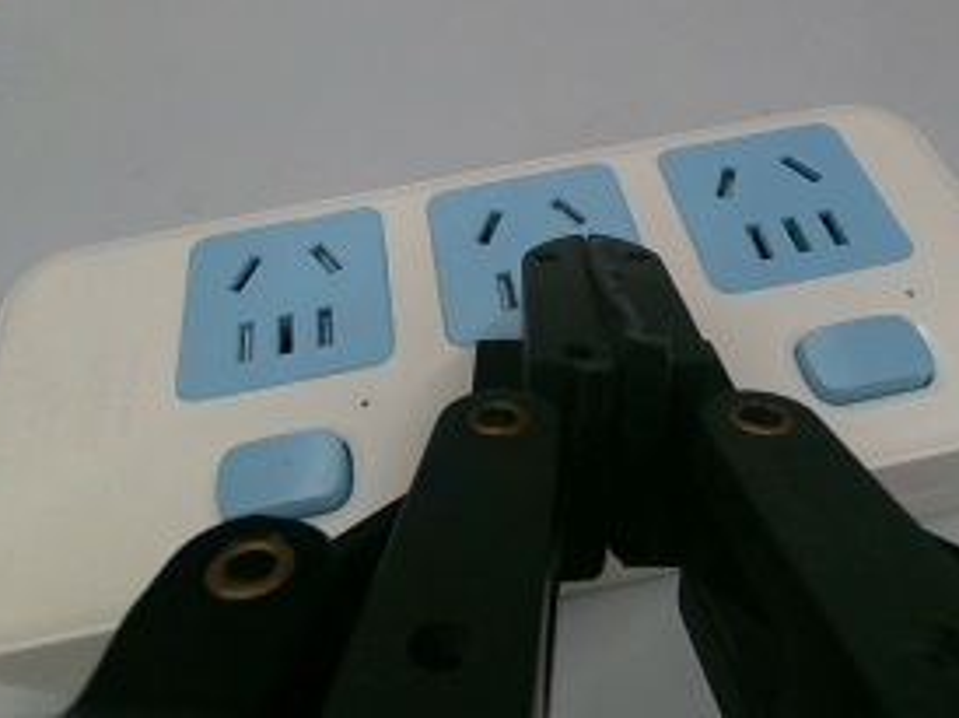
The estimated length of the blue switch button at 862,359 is 0.019 m.
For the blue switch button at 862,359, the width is 0.012 m.
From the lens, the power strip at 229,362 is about 0.119 m away.
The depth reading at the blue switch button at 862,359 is 0.109 m.
